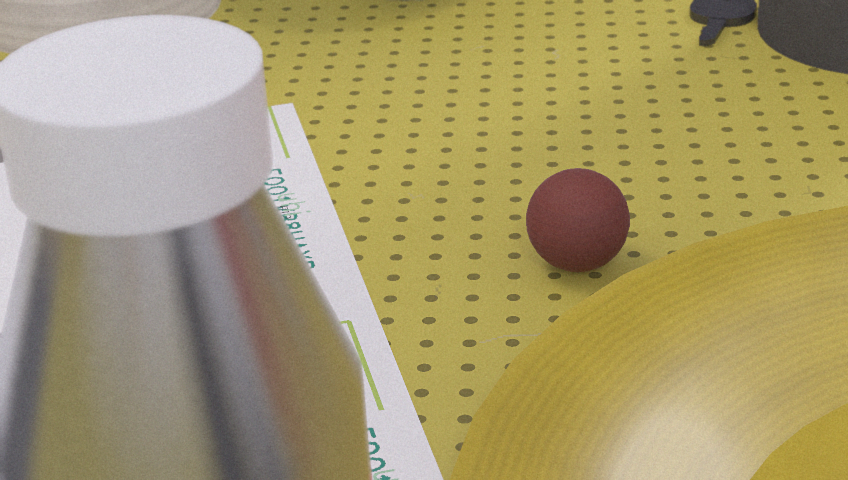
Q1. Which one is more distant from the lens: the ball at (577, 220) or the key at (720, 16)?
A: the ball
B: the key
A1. B

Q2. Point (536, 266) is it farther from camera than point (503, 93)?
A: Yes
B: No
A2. B

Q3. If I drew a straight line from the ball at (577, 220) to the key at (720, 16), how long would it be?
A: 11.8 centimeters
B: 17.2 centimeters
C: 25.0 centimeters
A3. B

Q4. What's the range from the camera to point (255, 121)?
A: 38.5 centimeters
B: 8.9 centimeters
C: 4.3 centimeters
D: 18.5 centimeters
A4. D

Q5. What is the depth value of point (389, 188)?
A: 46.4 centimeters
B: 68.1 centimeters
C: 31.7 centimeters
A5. A

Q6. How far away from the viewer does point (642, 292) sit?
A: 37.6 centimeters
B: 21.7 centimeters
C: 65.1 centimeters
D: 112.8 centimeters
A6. A

